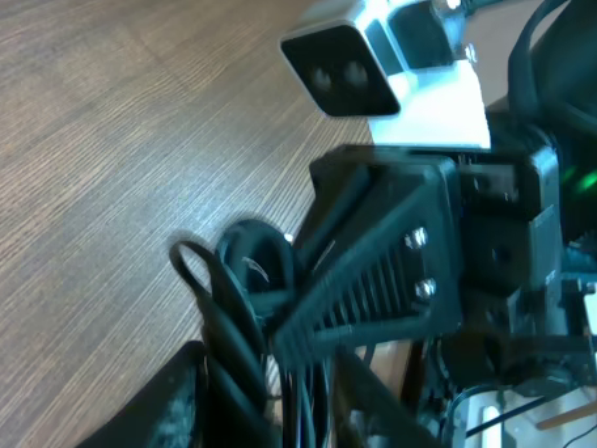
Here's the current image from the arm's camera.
the green light at <591, 180> approach depth from the jaw tips: 9 cm
hand lateral shift for the green light at <591, 180>: right: 13 cm
up/down move to align with the green light at <591, 180> (tool frame): up: 1 cm
